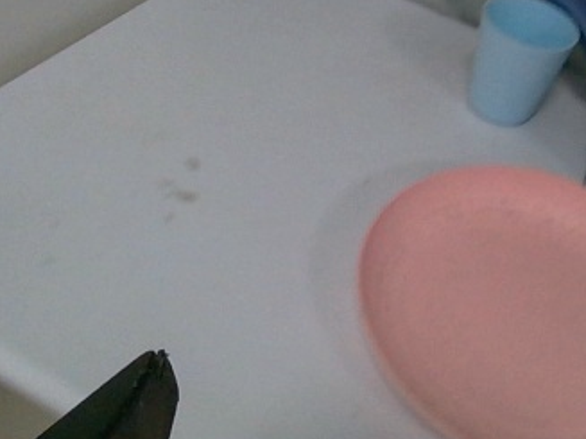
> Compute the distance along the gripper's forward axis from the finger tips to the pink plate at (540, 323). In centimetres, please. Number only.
27.8
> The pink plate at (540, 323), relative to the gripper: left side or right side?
right
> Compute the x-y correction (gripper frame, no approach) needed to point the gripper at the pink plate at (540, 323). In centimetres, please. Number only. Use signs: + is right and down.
(8.8, 22.1)
